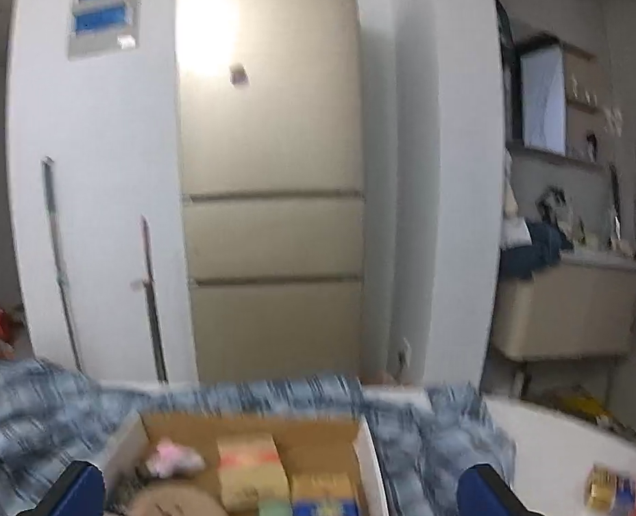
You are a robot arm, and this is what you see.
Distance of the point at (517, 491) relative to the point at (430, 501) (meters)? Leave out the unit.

0.10

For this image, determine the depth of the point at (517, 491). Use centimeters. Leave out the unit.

33

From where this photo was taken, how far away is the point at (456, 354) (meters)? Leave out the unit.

1.42

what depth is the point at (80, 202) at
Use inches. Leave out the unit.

63

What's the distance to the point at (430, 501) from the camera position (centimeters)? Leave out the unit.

31

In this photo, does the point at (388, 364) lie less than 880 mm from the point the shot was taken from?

no

